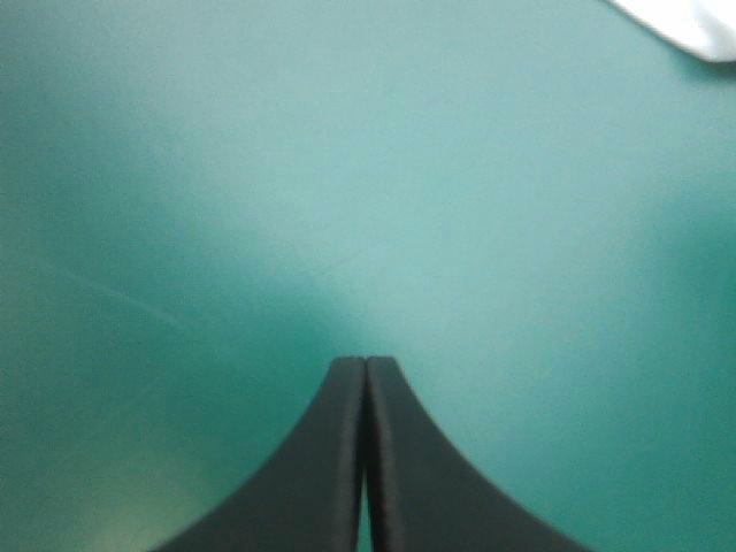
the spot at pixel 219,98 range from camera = 26.0 centimeters.
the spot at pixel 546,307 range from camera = 26.2 centimeters.
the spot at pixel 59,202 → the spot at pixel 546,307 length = 22.4 centimeters.
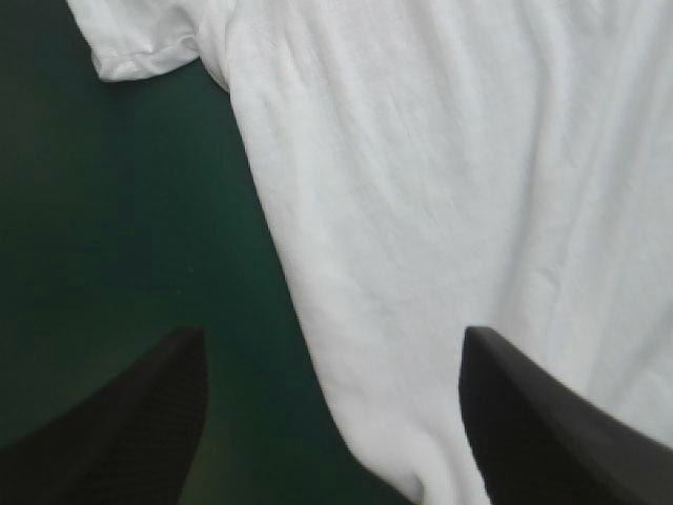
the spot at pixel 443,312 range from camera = 26.8 centimeters.
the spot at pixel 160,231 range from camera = 28.6 centimeters.
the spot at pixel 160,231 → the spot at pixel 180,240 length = 1.2 centimeters.
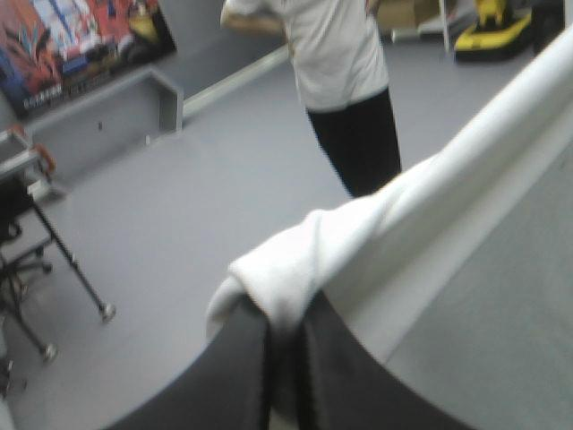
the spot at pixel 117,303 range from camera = 289.5 centimeters.
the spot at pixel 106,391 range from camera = 230.3 centimeters.
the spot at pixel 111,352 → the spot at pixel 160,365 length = 41.1 centimeters.
